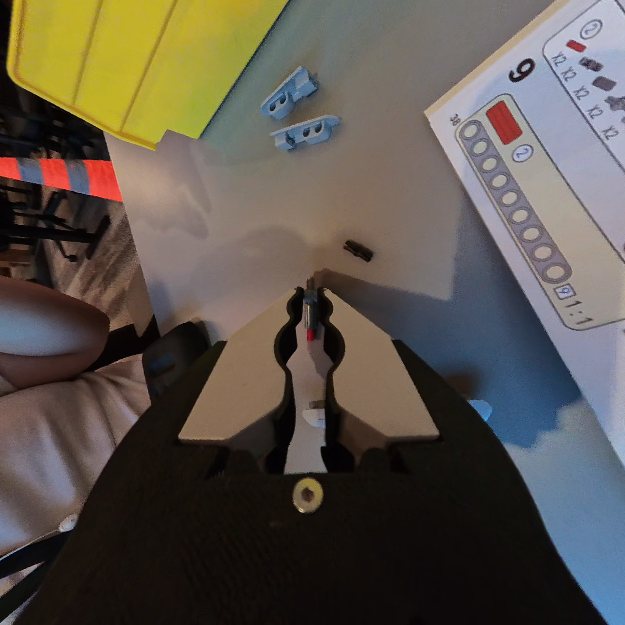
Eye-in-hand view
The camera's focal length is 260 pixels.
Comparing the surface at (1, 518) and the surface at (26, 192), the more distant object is the surface at (26, 192).
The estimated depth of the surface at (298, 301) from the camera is 13 cm.
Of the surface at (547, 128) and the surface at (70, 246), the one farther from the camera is the surface at (70, 246).
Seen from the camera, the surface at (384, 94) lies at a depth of 13 cm.
